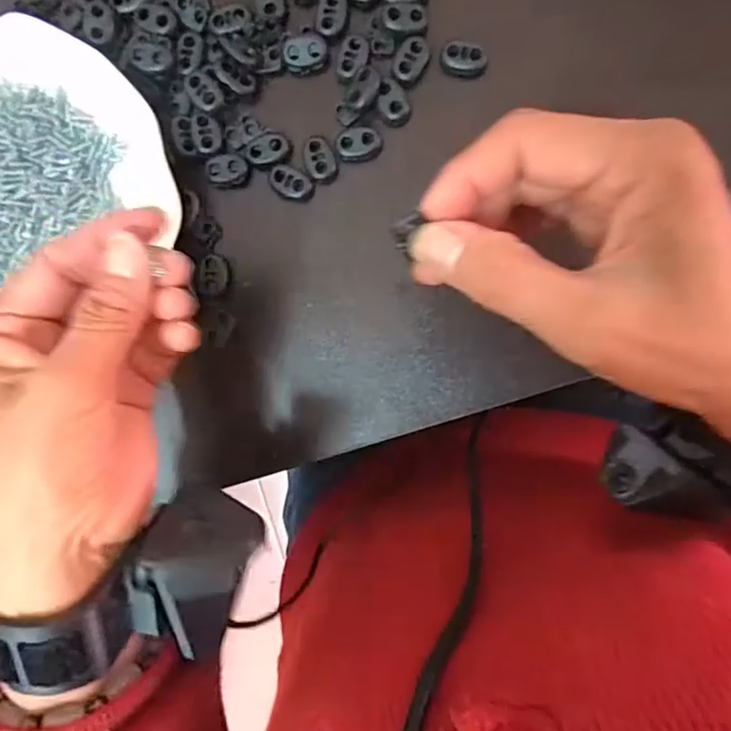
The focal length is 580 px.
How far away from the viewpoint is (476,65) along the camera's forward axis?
0.261m

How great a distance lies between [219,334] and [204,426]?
0.046 metres

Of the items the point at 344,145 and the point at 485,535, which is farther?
the point at 344,145

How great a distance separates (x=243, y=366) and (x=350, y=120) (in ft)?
0.426

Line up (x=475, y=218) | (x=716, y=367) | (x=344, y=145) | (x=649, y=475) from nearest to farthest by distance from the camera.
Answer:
(x=716, y=367)
(x=475, y=218)
(x=649, y=475)
(x=344, y=145)

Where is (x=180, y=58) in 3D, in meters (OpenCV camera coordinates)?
(-0.089, -0.148, 0.272)

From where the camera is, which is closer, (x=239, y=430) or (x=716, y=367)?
(x=716, y=367)

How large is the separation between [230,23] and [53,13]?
0.086 metres

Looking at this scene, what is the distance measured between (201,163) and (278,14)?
79mm

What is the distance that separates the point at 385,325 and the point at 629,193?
0.142 meters

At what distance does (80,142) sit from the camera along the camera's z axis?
0.893 feet

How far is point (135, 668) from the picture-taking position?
219 mm

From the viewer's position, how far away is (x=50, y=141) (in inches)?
10.77

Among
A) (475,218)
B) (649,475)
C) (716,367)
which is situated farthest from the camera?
(649,475)

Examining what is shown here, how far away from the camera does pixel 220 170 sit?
27.6 centimetres

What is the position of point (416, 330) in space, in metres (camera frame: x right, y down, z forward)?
(0.024, -0.017, 0.277)

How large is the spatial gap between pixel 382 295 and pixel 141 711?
0.196 meters

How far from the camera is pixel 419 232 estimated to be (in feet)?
0.590

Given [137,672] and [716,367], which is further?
[137,672]

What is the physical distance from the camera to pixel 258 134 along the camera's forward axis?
27.2 cm

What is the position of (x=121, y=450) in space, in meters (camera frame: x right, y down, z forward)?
(-0.085, 0.029, 0.202)

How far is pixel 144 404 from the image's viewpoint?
9.10 inches

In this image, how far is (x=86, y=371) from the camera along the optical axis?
0.185m
